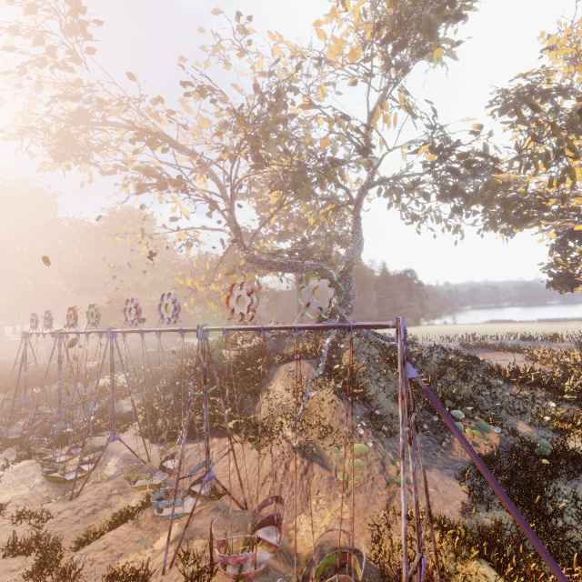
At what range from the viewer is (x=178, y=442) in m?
12.8

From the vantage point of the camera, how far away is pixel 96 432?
17.0 meters

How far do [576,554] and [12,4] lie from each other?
31.8 meters

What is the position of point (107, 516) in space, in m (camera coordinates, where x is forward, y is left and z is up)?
(10.42, 6.56, -8.06)

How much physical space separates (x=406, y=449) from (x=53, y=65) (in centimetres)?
2659

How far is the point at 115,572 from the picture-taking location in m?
7.49

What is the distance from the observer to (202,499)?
10367mm

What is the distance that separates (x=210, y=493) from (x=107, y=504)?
3.82 m

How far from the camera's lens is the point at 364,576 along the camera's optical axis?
743cm

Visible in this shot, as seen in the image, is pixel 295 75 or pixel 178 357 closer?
pixel 295 75

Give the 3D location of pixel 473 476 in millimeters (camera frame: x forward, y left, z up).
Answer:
(11430, -7161, -7269)

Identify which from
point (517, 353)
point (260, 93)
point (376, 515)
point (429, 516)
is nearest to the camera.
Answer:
point (429, 516)

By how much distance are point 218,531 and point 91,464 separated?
23.9 feet

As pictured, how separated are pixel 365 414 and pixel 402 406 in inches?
388

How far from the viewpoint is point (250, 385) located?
53.0 ft

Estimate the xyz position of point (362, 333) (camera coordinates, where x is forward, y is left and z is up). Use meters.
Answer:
(21.19, -5.20, -3.08)

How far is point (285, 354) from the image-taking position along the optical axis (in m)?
18.8

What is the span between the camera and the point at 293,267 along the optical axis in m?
21.9

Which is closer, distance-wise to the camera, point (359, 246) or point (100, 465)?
point (100, 465)

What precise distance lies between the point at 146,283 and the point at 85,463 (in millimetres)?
50865

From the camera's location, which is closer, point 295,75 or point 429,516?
point 429,516

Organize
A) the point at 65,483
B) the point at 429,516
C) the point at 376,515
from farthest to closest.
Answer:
the point at 65,483
the point at 376,515
the point at 429,516

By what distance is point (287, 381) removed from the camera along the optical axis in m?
16.5
